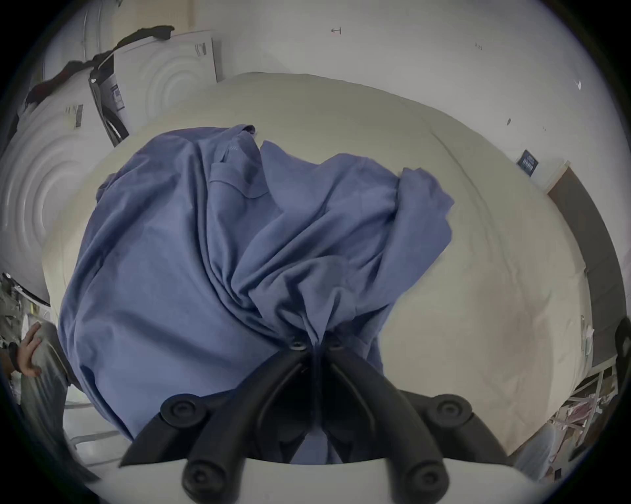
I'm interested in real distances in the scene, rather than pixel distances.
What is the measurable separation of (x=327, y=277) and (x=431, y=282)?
8.4 cm

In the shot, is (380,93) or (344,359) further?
(380,93)

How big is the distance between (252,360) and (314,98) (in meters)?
0.380

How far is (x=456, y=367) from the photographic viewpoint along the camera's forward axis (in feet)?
0.321

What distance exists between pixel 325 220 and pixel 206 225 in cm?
9.8

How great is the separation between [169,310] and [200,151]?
17.2 centimetres

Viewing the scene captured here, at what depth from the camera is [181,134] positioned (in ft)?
0.590

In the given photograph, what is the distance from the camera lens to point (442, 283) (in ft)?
0.421

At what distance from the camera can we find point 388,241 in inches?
5.35

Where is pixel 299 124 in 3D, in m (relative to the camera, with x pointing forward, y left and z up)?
(0.202, 0.020, 0.163)

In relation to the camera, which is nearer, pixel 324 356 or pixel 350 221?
pixel 324 356

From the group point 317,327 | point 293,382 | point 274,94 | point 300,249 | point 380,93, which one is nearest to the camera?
point 293,382

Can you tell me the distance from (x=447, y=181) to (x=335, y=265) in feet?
0.648

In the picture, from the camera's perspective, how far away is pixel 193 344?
0.359ft

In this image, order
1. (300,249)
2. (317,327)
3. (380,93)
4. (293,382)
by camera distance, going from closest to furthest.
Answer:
(293,382), (317,327), (300,249), (380,93)

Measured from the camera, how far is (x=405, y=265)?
13.1 centimetres

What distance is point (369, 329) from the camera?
0.366 ft

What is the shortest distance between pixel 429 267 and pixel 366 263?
0.188 feet

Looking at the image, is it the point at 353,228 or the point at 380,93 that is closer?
the point at 353,228

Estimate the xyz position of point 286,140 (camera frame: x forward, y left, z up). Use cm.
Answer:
(18.2, 3.3, 12.5)

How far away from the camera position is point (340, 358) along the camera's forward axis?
7.6 centimetres

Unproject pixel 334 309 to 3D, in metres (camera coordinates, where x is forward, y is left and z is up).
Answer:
(0.113, -0.012, -0.035)

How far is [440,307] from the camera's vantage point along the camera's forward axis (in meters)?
0.120
